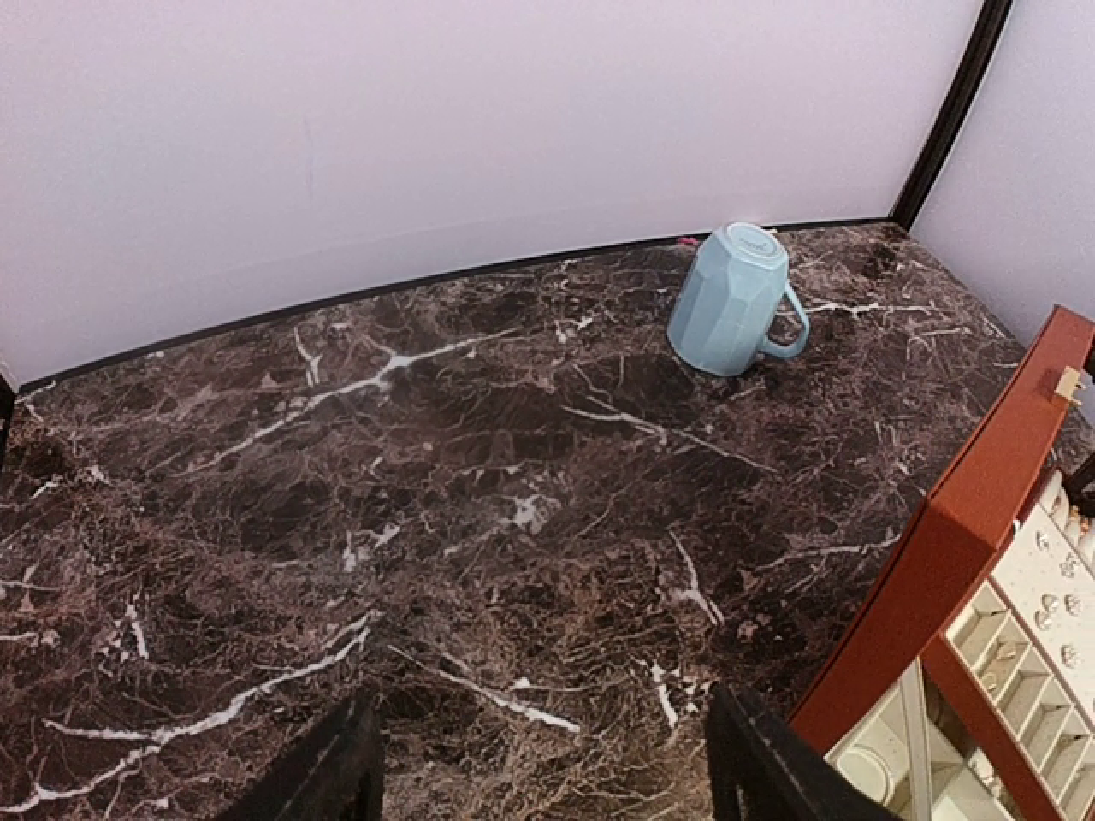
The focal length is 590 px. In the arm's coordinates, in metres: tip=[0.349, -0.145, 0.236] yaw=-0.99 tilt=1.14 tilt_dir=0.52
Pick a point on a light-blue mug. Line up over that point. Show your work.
Light-blue mug: at (736, 286)
Spot straight below the gripper: (493, 799)
Gap right in the picture ≈ 0.165 m
Gap up in the picture ≈ 0.321 m
Picture right, in the arm's axes = (cos(yaw), sin(yaw)) = (cos(-0.99), sin(-0.99)) = (0.549, -0.836)
Picture up, in the arm's axes = (-sin(yaw), cos(yaw)) = (0.836, 0.549)
Move = gap right × picture right + gap up × picture up = 0.165 × (0.549, -0.836) + 0.321 × (0.836, 0.549) = (0.359, 0.038) m
Target = tip + move = (0.349, -0.145) + (0.359, 0.038) = (0.708, -0.107) m
Length of the move = √(0.359² + 0.038²) = 0.361 m
Lined up before the move (within 0.02 m)? 0.361 ≥ 0.02, so no
